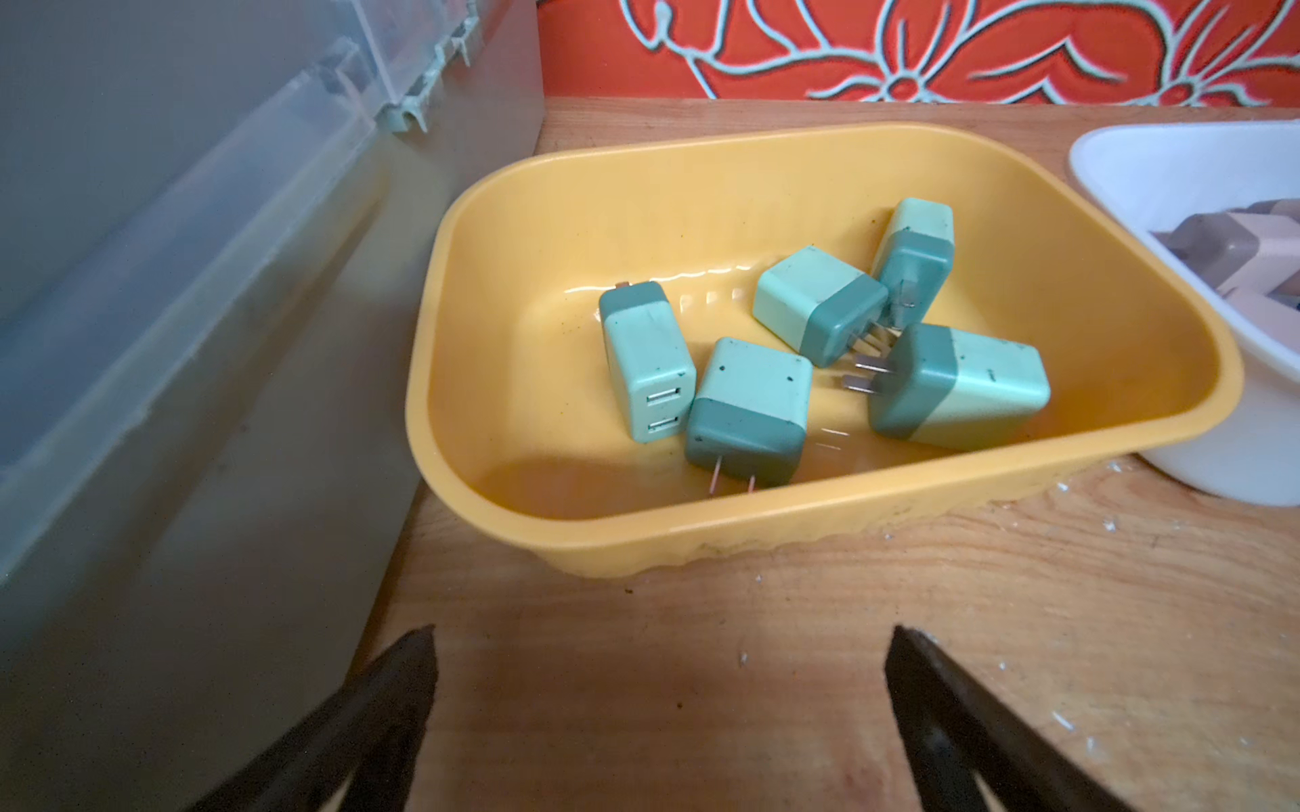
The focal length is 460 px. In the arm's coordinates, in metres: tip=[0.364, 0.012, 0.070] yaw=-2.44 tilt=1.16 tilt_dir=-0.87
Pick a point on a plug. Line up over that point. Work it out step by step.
Plug: at (652, 370)
Going straight down, the gripper lands at: (658, 694)
Error right in the picture ≈ -0.001 m
Error up in the picture ≈ 0.085 m
Picture right, in the arm's axes = (cos(yaw), sin(yaw)) = (cos(-2.44), sin(-2.44)) = (-0.764, -0.645)
Picture up, in the arm's axes = (-sin(yaw), cos(yaw)) = (0.645, -0.764)
Move = error right · picture right + error up · picture up = -0.001 · (-0.764, -0.645) + 0.085 · (0.645, -0.764) = (0.056, -0.064) m
Goal = tip + move = (0.364, 0.012) + (0.056, -0.064) = (0.420, -0.052) m
Length of the move = √(0.056² + (-0.064)²) = 0.085 m
Already lined up (within 0.02 m)? 0.085 ≥ 0.02, so no
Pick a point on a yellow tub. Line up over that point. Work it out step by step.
Yellow tub: at (683, 215)
Going straight down, the gripper lands at: (658, 694)
Error right in the picture ≈ 0.014 m
Error up in the picture ≈ 0.184 m
Picture right, in the arm's axes = (cos(yaw), sin(yaw)) = (cos(-2.44), sin(-2.44)) = (-0.764, -0.645)
Picture up, in the arm's axes = (-sin(yaw), cos(yaw)) = (0.645, -0.764)
Move = error right · picture right + error up · picture up = 0.014 · (-0.764, -0.645) + 0.184 · (0.645, -0.764) = (0.108, -0.150) m
Goal = tip + move = (0.364, 0.012) + (0.108, -0.150) = (0.472, -0.138) m
Length of the move = √(0.108² + (-0.150)²) = 0.185 m
Already lined up (within 0.02 m)? 0.185 ≥ 0.02, so no
